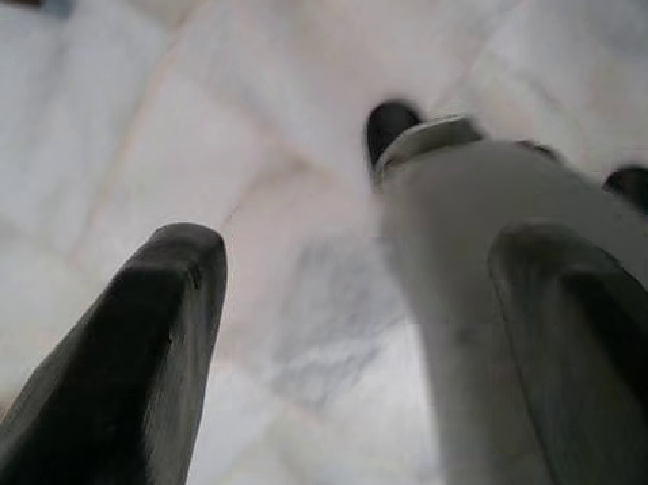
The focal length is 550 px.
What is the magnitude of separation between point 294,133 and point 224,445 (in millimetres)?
381

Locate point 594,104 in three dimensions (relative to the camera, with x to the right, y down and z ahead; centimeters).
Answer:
(28.6, -14.5, 57.2)

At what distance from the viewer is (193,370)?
78 mm

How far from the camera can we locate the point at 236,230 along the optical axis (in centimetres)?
61.8

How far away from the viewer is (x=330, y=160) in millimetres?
596

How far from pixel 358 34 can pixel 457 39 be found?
103 mm

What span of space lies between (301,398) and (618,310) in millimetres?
613

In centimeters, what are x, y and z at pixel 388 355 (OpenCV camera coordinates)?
(7.5, 13.0, 63.8)

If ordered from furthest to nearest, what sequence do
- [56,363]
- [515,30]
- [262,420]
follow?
1. [262,420]
2. [515,30]
3. [56,363]

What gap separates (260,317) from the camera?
0.637 m

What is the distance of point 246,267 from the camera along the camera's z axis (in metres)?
0.626

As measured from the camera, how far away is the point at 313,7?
0.563m

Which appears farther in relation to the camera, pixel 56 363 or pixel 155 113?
pixel 155 113

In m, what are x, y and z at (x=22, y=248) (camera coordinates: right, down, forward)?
(-0.351, 0.007, 0.642)

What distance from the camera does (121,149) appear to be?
1.991 feet

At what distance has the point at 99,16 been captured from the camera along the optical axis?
1.887 ft

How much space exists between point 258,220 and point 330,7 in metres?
0.239

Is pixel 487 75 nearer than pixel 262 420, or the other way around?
pixel 487 75

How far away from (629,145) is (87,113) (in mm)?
587

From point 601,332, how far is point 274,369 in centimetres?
60.2

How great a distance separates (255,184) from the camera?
606 millimetres

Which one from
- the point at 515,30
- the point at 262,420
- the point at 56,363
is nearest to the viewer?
the point at 56,363

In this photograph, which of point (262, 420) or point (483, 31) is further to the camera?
point (262, 420)
